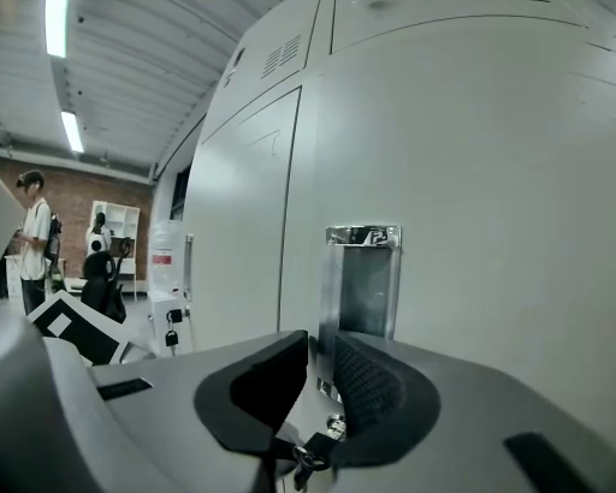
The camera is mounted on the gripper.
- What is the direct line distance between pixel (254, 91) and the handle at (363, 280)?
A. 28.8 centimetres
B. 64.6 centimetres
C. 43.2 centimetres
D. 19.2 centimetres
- A. 28.8 centimetres
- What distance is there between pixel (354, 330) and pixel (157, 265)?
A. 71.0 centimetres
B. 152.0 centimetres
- B. 152.0 centimetres
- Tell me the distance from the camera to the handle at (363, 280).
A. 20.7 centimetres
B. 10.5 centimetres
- B. 10.5 centimetres
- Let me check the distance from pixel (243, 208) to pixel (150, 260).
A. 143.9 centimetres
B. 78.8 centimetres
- A. 143.9 centimetres
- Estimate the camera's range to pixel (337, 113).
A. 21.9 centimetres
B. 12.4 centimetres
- B. 12.4 centimetres
